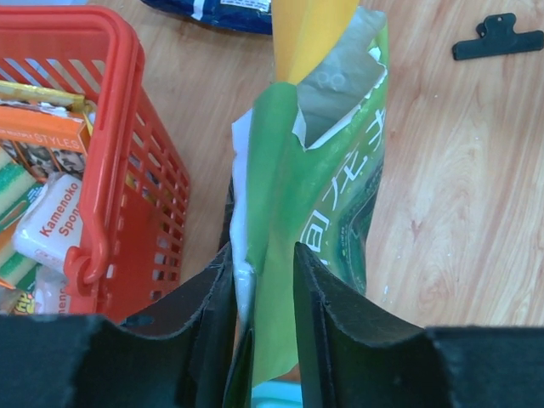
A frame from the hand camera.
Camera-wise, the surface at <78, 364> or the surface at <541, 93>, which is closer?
the surface at <78, 364>

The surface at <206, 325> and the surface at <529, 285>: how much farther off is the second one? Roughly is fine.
around 314 mm

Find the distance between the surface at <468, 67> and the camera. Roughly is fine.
around 437 mm

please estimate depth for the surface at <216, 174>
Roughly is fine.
around 438 mm

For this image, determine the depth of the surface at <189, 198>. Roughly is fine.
around 434 mm

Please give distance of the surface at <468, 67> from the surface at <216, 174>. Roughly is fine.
around 327 mm

